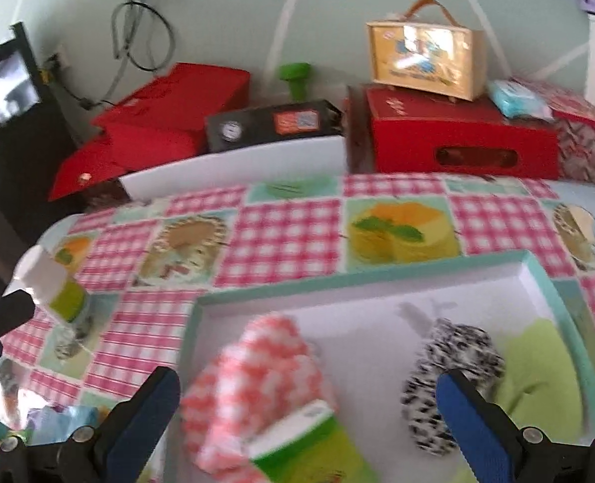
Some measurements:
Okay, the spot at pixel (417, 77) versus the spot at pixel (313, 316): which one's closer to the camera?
The spot at pixel (313, 316)

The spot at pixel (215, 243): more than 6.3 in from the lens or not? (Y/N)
Y

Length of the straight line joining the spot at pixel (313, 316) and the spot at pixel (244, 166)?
11 in

